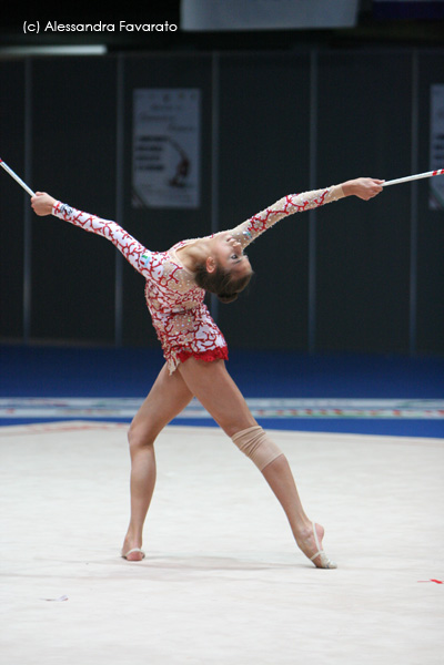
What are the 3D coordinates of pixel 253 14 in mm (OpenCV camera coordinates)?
(362, -3635, 29359)

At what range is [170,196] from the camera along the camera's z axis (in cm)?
3353

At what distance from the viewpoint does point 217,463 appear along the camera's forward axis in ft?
48.4

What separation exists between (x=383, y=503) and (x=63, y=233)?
2242cm

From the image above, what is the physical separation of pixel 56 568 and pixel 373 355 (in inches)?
904

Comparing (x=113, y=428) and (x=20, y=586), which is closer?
(x=20, y=586)

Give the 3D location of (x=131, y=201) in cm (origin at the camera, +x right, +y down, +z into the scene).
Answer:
(-119, -173, 3372)

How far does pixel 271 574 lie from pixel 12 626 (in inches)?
71.6

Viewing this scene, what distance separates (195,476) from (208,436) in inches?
133

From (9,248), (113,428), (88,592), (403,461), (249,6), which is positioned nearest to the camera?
(88,592)

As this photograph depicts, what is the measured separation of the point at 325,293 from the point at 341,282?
0.28m

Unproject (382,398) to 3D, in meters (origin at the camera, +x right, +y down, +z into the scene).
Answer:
(1.41, 0.58, 22.52)

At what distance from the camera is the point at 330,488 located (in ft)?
43.3

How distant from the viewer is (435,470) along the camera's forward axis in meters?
14.2

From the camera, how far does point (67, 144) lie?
34.4 m

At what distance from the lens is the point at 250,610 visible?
26.6ft

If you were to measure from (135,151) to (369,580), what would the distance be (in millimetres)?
24995

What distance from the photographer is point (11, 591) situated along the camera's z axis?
28.3ft

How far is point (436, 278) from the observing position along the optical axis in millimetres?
31484

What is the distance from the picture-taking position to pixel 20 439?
16.5m

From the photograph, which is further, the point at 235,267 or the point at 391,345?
the point at 391,345

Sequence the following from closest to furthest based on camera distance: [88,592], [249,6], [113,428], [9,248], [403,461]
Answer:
[88,592], [403,461], [113,428], [249,6], [9,248]

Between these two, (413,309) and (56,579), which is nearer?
(56,579)
